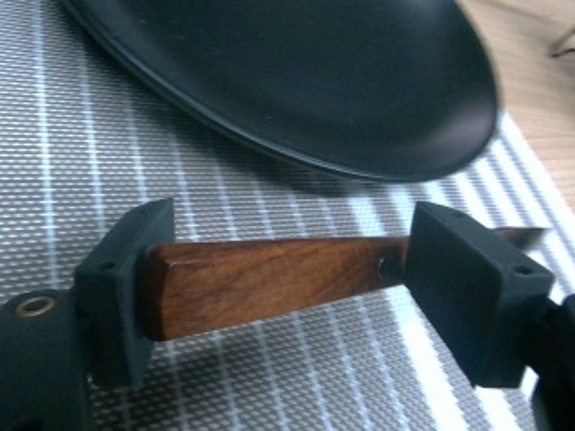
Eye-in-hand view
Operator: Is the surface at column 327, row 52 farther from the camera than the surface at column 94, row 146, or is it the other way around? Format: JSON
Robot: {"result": "surface at column 327, row 52"}
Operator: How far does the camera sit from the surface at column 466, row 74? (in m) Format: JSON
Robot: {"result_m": 0.197}
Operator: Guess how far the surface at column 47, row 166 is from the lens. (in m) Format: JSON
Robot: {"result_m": 0.106}
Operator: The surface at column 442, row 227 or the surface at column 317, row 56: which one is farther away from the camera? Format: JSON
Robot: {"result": "surface at column 317, row 56"}
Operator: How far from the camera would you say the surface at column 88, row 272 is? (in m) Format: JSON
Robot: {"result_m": 0.062}
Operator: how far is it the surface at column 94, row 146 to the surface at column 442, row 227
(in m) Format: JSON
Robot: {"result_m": 0.100}
